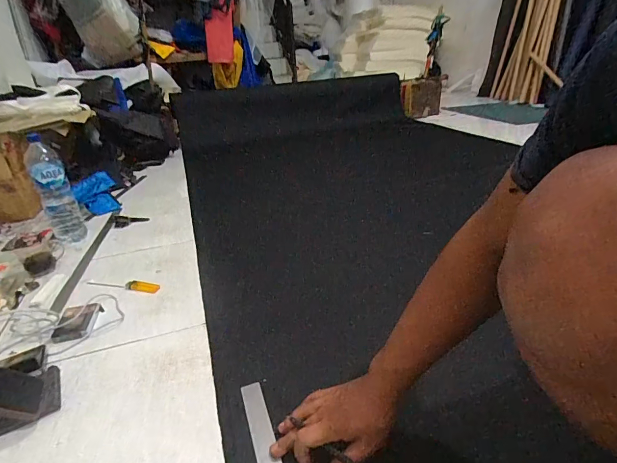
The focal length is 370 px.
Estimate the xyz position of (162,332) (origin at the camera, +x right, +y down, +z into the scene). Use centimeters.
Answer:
(-28.4, 19.5, 71.5)

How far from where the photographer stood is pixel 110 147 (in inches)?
68.62

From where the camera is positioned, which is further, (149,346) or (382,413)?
(149,346)

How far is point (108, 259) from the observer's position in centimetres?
98.8

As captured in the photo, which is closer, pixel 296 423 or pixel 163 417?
pixel 296 423

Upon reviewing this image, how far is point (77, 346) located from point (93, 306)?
110 mm

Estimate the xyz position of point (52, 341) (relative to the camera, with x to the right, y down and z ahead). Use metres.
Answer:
(-0.479, 0.206, 0.690)

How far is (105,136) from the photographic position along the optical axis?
5.656 ft

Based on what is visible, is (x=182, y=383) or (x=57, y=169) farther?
(x=57, y=169)

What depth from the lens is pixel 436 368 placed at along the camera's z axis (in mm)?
440

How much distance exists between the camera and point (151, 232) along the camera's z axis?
1.11 m

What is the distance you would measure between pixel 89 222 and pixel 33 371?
0.70 meters

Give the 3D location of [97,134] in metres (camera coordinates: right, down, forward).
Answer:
(-0.965, -0.444, 1.689)

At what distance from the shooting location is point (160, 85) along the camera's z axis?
7.147 ft

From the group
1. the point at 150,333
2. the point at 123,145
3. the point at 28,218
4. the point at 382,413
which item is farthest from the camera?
the point at 123,145

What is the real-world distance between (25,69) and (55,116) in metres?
0.63

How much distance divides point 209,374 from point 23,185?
108.6cm

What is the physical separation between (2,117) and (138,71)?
91.8cm

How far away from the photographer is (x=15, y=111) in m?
1.32

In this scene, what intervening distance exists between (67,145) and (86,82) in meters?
0.88

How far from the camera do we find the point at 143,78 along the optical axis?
2.08m

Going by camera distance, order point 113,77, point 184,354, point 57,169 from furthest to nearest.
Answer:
point 113,77, point 57,169, point 184,354

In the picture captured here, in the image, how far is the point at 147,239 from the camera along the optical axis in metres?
1.08
